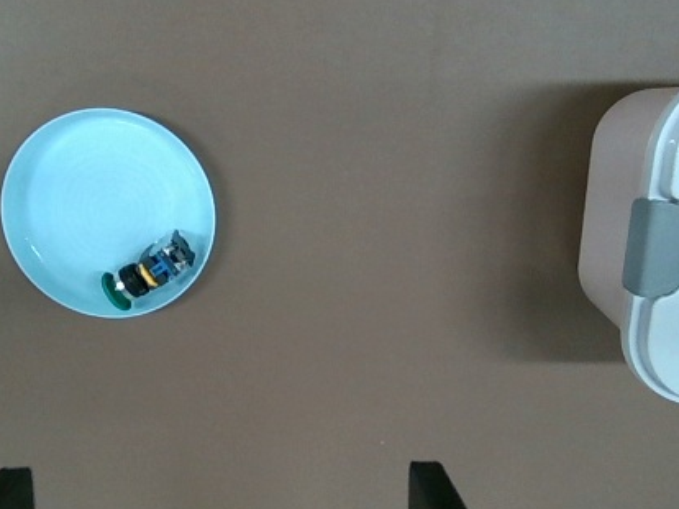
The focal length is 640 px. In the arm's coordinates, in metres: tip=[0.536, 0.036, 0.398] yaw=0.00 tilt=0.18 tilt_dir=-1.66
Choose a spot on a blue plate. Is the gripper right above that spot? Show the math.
Blue plate: pixel (102, 181)
Spot straight below the gripper: (260, 184)
Offset right in the image ≈ -0.138 m
Offset up in the image ≈ 0.006 m
Image right, in the arm's axes = (cos(yaw), sin(yaw)) = (cos(0.00), sin(0.00)) = (1.000, 0.000)
Image up, in the arm's axes = (-sin(yaw), cos(yaw)) = (0.000, 1.000)
Move = offset right * image right + offset up * image up = -0.138 * (1.000, 0.000) + 0.006 * (0.000, 1.000) = (-0.138, 0.006) m
Target = tip + move = (0.536, 0.036) + (-0.138, 0.006) = (0.398, 0.042) m
Length of the move = sqrt((-0.138)^2 + 0.006^2) = 0.138 m
Lined up (within 0.02 m)? 0.138 >= 0.02, so no
